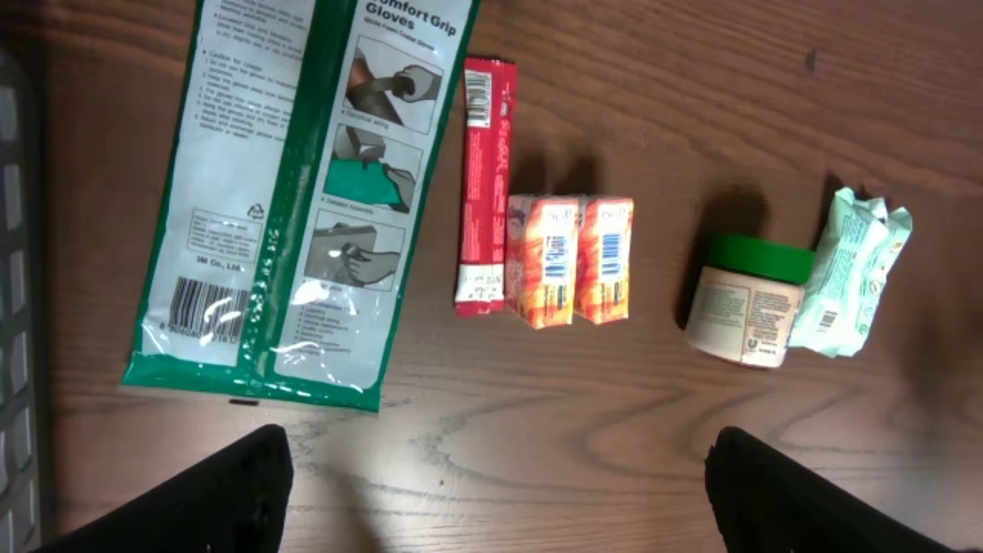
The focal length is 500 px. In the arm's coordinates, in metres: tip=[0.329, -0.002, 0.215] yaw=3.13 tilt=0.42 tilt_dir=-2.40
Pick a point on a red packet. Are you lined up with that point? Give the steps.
Red packet: at (489, 74)
Going straight down, the gripper lands at: (382, 275)
Offset right in the image ~ 0.066 m
Offset up in the image ~ 0.117 m
Image right, in the arm's axes = (cos(yaw), sin(yaw)) = (cos(3.13), sin(3.13)) = (-1.000, 0.012)
Image up, in the arm's axes = (-sin(yaw), cos(yaw)) = (-0.012, -1.000)
Move = offset right * image right + offset up * image up = 0.066 * (-1.000, 0.012) + 0.117 * (-0.012, -1.000) = (-0.067, -0.116) m
Target = tip + move = (0.329, -0.002) + (-0.067, -0.116) = (0.262, -0.118) m
Length of the move = sqrt((-0.067)**2 + (-0.116)**2) = 0.134 m
Lined up (within 0.02 m)? 0.134 >= 0.02, so no
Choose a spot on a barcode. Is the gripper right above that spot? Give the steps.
Barcode: at (206, 304)
Going straight down, the gripper lands at: (382, 275)
Offset right in the image ~ -0.094 m
Offset up in the image ~ -0.013 m
Image right, in the arm's axes = (cos(yaw), sin(yaw)) = (cos(3.13), sin(3.13)) = (-1.000, 0.012)
Image up, in the arm's axes = (-sin(yaw), cos(yaw)) = (-0.012, -1.000)
Move = offset right * image right + offset up * image up = -0.094 * (-1.000, 0.012) + (-0.013) * (-0.012, -1.000) = (0.094, 0.012) m
Target = tip + move = (0.329, -0.002) + (0.094, 0.012) = (0.423, 0.010) m
Length of the move = sqrt(0.094**2 + 0.012**2) = 0.095 m
Lined up (within 0.02 m)? 0.095 >= 0.02, so no
